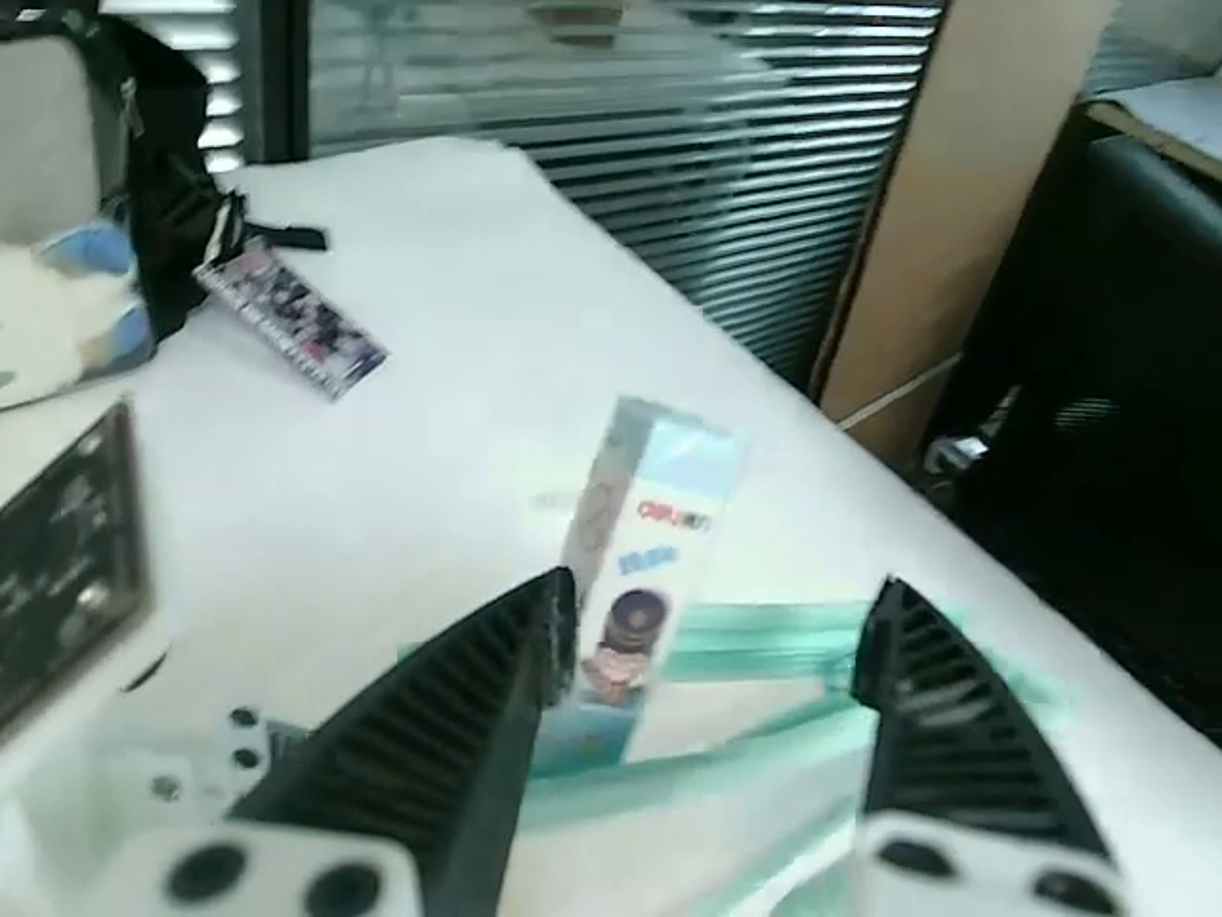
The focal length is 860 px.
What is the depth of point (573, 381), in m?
0.517
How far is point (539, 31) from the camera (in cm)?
71.6
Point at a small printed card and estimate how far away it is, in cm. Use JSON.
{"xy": [333, 352], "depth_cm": 47.4}
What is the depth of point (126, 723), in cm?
32.0
